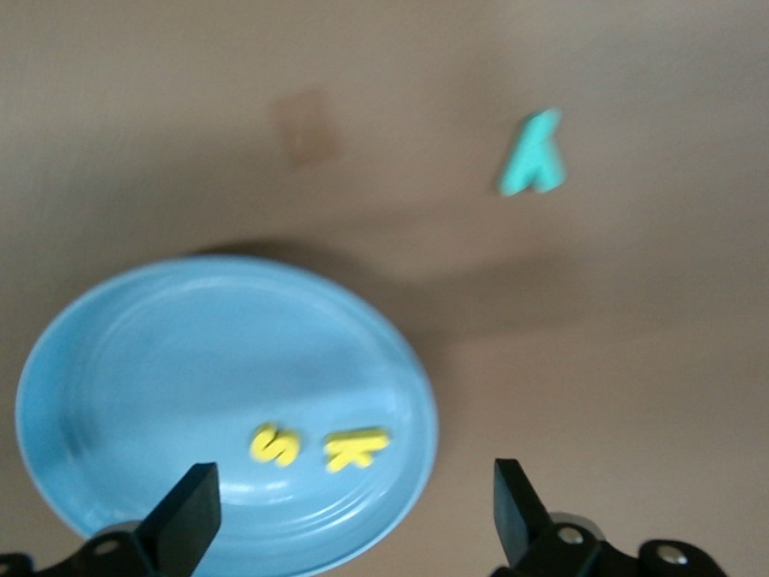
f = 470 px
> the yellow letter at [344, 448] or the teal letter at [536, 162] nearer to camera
teal letter
